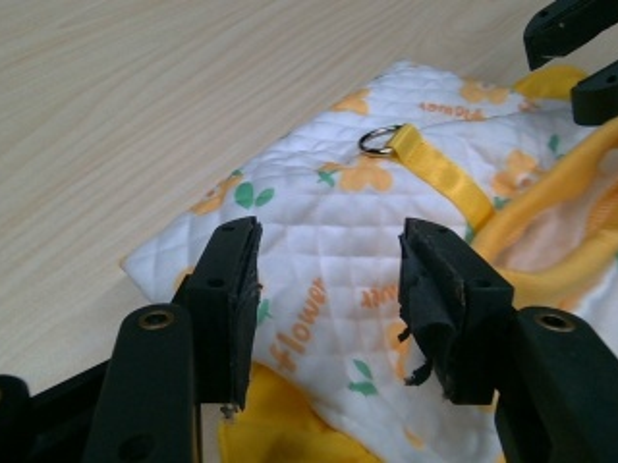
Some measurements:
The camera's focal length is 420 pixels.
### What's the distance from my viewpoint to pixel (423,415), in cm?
11.9 cm.

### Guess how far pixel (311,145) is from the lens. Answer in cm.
17.2 cm.

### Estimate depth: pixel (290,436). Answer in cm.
12.4 cm.

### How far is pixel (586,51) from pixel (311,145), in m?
0.276 m.

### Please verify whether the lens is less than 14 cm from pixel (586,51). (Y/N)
N.

